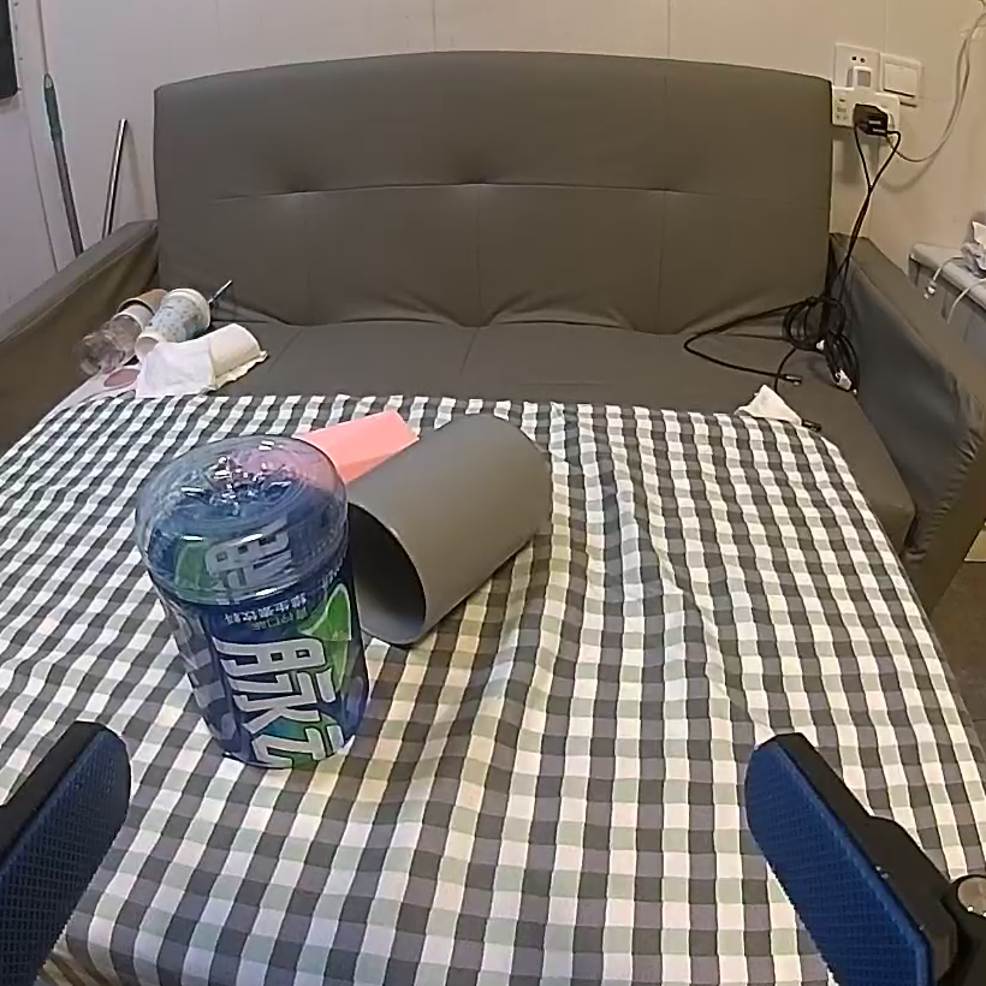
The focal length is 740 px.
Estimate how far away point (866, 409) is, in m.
0.92
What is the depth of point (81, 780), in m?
0.09
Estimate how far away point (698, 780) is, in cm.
25.1
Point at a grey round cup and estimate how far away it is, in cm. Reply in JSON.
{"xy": [438, 516], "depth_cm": 29.6}
